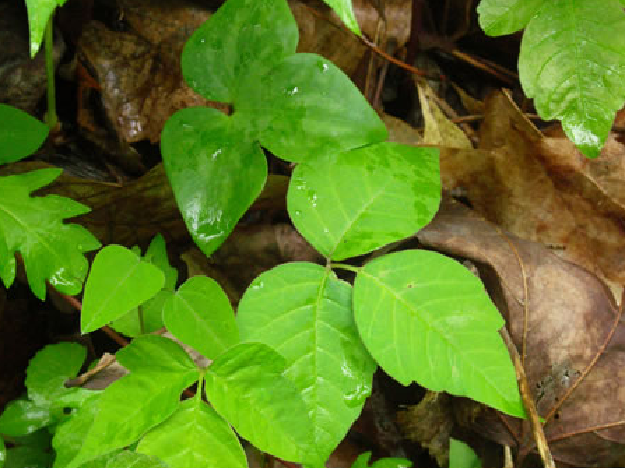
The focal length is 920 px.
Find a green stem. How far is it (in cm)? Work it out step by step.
Location: (49, 76)
Opposite edges: (49, 17), (51, 129)
Size in the image = √((51 - 49)² + (129 - 17)²) = 112 px
Actual size ≈ 4.1 cm
Depth = focal length · actual size / size in the image = 920 · 4.1 / 112 = 33.7 cm
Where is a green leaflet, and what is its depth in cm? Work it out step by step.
Location: (311, 344)
Opposite edges: (280, 266), (347, 430)
Size in the image = √((347 - 280)² + (430 - 266)²) = 177 px
Actual size ≈ 5.4 cm
Depth = focal length · actual size / size in the image = 920 · 5.4 / 177 = 28.1 cm
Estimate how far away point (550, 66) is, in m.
0.309
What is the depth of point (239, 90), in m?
0.300
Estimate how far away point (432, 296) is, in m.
0.280
